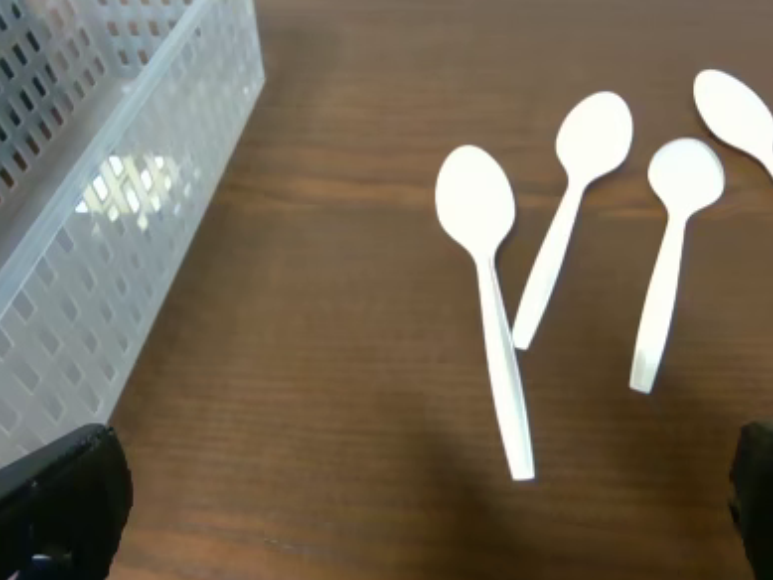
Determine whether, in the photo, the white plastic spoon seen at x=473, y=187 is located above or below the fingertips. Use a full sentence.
In the photo, the white plastic spoon seen at x=473, y=187 is above the fingertips.
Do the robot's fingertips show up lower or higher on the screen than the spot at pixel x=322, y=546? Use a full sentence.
In the image, the robot's fingertips appear higher than the spot at pixel x=322, y=546.
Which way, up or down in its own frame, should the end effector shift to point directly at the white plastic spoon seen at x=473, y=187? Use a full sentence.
You'd move down.
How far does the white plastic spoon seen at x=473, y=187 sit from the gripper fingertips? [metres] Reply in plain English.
Distance from the fingertips to the white plastic spoon seen at x=473, y=187: 0.248 m.
